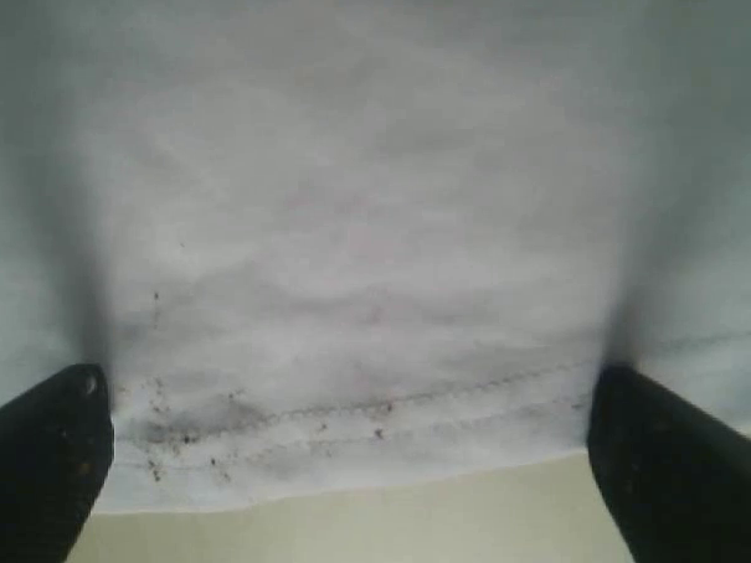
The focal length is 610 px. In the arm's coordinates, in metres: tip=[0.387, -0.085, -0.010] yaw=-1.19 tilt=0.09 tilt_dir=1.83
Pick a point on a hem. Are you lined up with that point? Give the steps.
Hem: at (330, 428)
Spot straight below the gripper: (351, 393)
Offset right in the picture: about -0.004 m
Offset up in the picture: about -0.008 m
Picture right, in the arm's axes = (cos(yaw), sin(yaw)) = (cos(-1.19), sin(-1.19)) = (0.372, -0.928)
Picture up, in the arm's axes = (-sin(yaw), cos(yaw)) = (0.928, 0.372)
Move = offset right * picture right + offset up * picture up = -0.004 * (0.372, -0.928) + (-0.008) * (0.928, 0.372) = (-0.009, 0.001) m
New position = tip + move = (0.387, -0.085) + (-0.009, 0.001) = (0.378, -0.084) m
Length of the move = sqrt((-0.009)^2 + 0.001^2) = 0.009 m
Lined up (within 0.02 m)? 0.009 < 0.02, so yes
